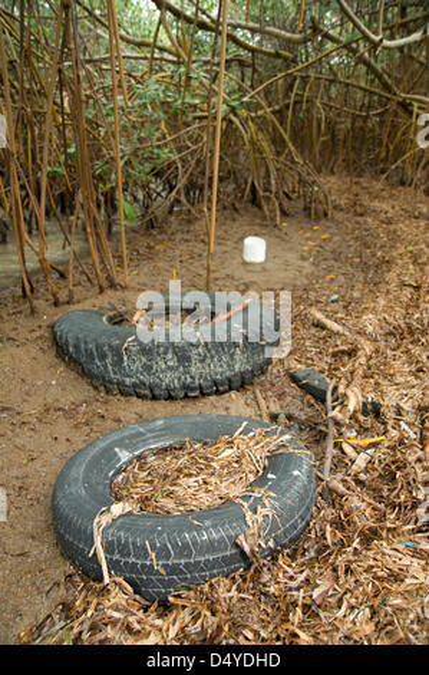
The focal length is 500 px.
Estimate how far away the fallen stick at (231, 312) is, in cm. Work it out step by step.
Opposite edges: (212, 321), (251, 299)
Real span ≈ 26.4 cm
Span in the image = √((251 − 212)² + (321 − 299)²) = 45 px
Distance = focal length × real span / span in the image = 500 × 26.4 / 45 = 293.3 cm
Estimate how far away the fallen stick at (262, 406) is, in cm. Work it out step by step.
Opposite edges: (255, 386), (266, 421)
Real span ≈ 18.6 cm
Span in the image = √((266 − 255)² + (421 − 386)²) = 37 px
Distance = focal length × real span / span in the image = 500 × 18.6 / 37 = 251.4 cm
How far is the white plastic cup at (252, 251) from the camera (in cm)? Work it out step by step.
Opposite edges: (254, 235), (254, 264)
Real span ≈ 24.6 cm
Span in the image = 264 − 235 = 29 px
Distance = focal length × real span / span in the image = 500 × 24.6 / 29 = 424.1 cm
